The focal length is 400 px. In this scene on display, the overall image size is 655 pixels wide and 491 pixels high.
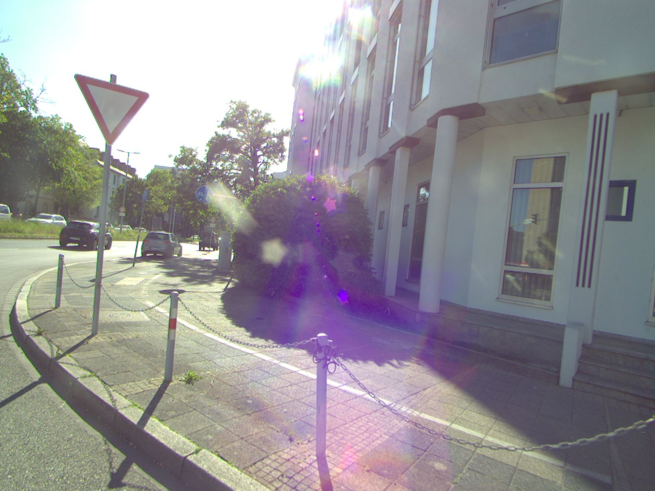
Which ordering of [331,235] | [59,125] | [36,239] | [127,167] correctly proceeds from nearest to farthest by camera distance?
[331,235], [36,239], [127,167], [59,125]

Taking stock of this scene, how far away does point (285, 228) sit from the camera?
31.0ft

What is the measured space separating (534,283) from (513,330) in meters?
1.74

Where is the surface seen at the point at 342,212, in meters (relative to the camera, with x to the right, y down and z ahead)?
(0.36, -0.76, 9.73)

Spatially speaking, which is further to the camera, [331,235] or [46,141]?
[46,141]

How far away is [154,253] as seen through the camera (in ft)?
75.1

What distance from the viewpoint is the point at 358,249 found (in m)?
9.84

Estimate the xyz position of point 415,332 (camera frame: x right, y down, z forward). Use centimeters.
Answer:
(159, 151, 727)

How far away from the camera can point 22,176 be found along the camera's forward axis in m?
46.9

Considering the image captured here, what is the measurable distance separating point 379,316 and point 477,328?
2.25 meters

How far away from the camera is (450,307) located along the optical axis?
8710mm

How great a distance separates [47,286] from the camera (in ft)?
30.7

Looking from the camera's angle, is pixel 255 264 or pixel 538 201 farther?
pixel 255 264

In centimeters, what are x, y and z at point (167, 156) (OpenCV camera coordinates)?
(-1114, -593, 2807)

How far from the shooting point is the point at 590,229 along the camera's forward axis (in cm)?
583

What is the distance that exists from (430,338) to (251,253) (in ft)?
17.2

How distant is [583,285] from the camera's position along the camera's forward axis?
5.85 metres

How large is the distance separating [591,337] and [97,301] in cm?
851

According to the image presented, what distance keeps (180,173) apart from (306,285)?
23692mm

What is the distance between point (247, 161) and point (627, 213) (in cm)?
2779

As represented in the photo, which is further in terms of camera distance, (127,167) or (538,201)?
(127,167)

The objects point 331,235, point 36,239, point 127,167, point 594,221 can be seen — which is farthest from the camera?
point 127,167

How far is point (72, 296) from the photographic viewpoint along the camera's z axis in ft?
27.2
